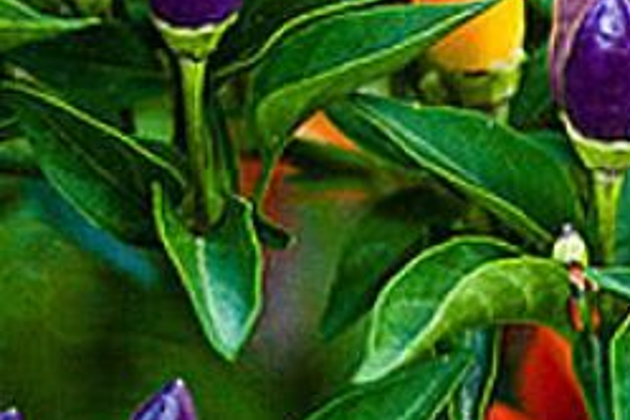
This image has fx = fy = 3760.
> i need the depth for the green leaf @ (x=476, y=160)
460 millimetres
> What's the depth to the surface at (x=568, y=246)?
455 millimetres
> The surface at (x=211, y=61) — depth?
474 millimetres
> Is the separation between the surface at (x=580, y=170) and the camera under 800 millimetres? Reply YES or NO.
YES
